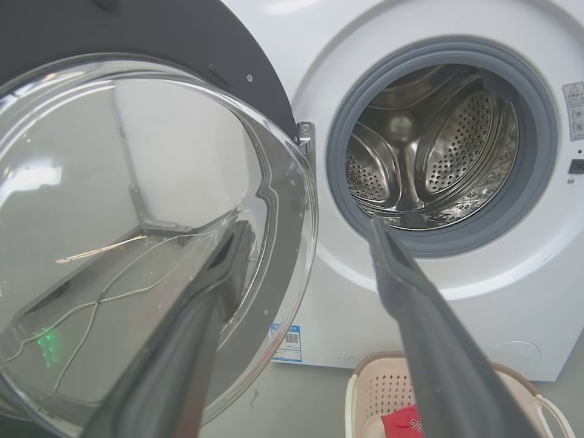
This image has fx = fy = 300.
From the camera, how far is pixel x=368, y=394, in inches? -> 21.2 inches
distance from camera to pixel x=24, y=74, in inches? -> 7.4 inches
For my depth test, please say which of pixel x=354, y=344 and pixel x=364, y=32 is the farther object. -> pixel x=354, y=344
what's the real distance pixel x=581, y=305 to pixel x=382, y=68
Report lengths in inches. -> 21.1 inches
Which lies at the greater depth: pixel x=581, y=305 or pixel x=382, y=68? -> pixel x=581, y=305
